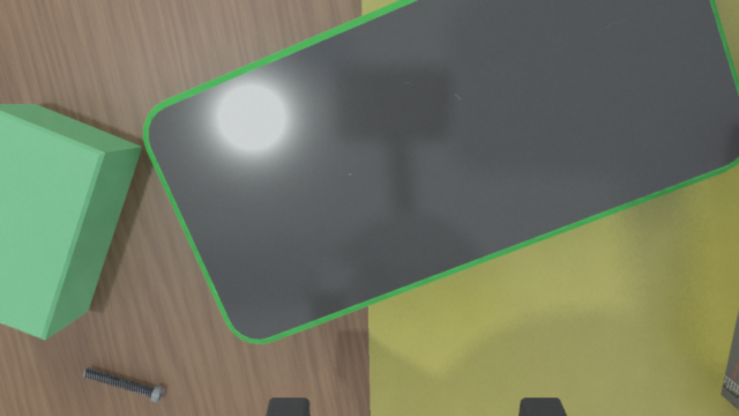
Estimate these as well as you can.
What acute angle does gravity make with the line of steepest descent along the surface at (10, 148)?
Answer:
90 degrees
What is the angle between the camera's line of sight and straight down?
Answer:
10 degrees
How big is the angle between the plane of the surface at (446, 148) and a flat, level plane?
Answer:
0 degrees
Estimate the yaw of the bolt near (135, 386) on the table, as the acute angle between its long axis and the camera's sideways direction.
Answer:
17 degrees
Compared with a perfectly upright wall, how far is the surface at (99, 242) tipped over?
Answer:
0 degrees
